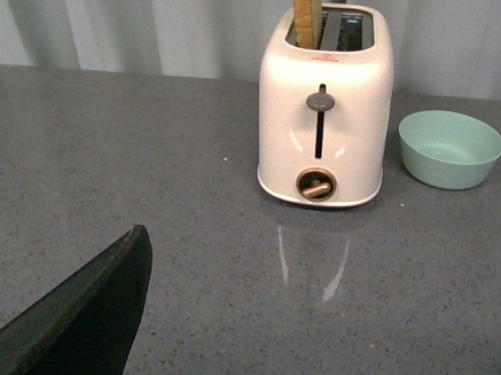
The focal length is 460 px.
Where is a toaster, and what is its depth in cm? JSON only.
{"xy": [323, 96], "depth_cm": 38.4}
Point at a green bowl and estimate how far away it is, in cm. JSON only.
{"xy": [451, 150], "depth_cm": 58.0}
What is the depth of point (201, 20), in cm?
70.9
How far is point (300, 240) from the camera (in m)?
0.441
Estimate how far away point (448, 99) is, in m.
0.731
